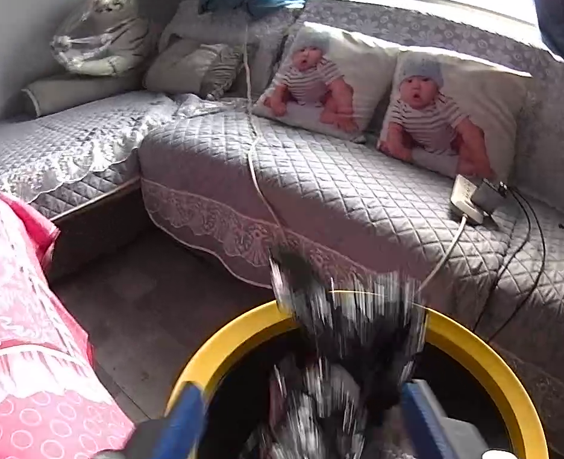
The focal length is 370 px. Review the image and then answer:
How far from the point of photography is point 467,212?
0.671m

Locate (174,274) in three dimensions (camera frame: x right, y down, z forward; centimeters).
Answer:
(-34.6, 13.5, 115.2)

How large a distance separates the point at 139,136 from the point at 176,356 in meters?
0.656

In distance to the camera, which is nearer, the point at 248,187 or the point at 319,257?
the point at 319,257

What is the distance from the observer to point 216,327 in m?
0.969

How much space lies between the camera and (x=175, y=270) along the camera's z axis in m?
1.164

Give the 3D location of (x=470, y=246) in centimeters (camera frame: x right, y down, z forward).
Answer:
(33.3, 2.1, 59.9)

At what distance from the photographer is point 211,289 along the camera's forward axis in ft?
3.579

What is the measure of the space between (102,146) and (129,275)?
423 millimetres

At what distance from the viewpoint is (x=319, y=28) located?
45.71 inches

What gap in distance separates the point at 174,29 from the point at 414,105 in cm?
134.7

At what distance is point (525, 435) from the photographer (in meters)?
0.198

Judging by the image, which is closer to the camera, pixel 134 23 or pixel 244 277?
pixel 244 277

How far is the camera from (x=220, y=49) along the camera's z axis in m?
1.420

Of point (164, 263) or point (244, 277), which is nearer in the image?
point (244, 277)

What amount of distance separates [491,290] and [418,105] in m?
0.595

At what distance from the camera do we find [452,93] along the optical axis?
2.933ft

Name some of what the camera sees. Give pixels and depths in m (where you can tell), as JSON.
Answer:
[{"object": "grey quilted sofa", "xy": [335, 187], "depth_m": 0.733}, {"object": "black plastic bag", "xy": [335, 441]}, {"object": "power strip", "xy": [466, 192], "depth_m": 0.742}]
